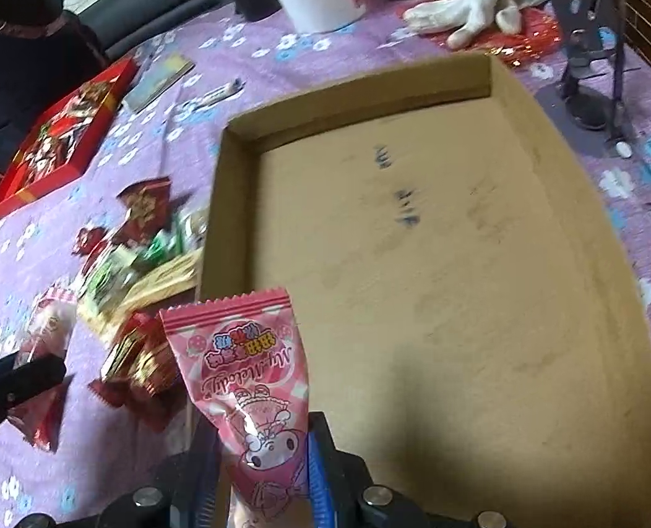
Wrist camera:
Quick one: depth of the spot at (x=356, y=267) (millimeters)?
213mm from the camera.

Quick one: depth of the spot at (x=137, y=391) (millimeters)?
196mm from the camera.

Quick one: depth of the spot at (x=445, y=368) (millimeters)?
170mm from the camera.

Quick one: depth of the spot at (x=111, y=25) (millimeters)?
1174mm from the camera.

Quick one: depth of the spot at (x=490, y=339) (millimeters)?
170mm from the camera.

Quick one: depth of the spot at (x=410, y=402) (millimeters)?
167mm from the camera.

